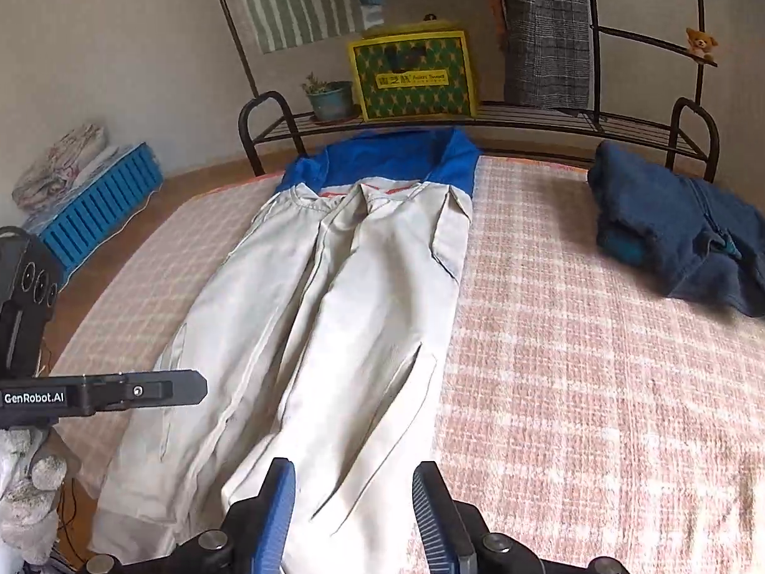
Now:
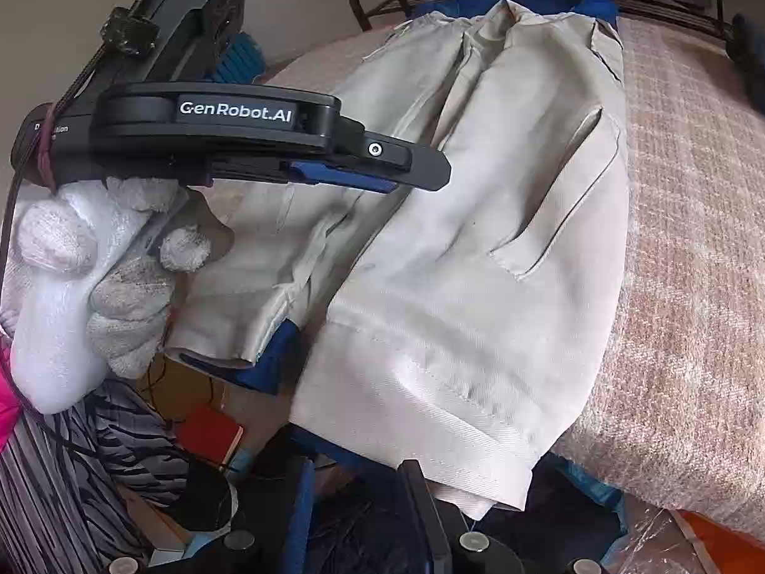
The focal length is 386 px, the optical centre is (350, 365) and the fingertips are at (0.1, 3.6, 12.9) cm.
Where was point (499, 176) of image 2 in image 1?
[326, 427]
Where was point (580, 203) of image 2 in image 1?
[380, 469]
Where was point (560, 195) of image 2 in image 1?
[367, 460]
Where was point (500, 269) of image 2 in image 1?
[317, 528]
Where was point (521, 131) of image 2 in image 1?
[350, 371]
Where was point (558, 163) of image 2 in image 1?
[371, 420]
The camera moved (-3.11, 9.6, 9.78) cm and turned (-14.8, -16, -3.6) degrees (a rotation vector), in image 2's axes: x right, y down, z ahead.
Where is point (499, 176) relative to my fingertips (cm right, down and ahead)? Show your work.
Same point in image 1: (326, 427)
Lens distortion: too large to triangulate
Depth by eye ≈ 21.4 cm
Right of the camera ≈ 9.6 cm
Down from the camera ≈ -12.2 cm
Offset = (right, down, depth) − fingertips = (9.6, -12.2, 21.4) − (0.1, 3.6, 12.9) = (9.5, -15.8, 8.5) cm
Between the fingers? no
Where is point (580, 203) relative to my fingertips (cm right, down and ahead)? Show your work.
Same point in image 1: (380, 469)
Lens distortion: too large to triangulate
Depth by eye ≈ 17.9 cm
Right of the camera ≈ 13.2 cm
Down from the camera ≈ -9.3 cm
Offset = (right, down, depth) − fingertips = (13.2, -9.3, 17.9) − (0.1, 3.6, 12.9) = (13.1, -12.9, 5.0) cm
Between the fingers? no
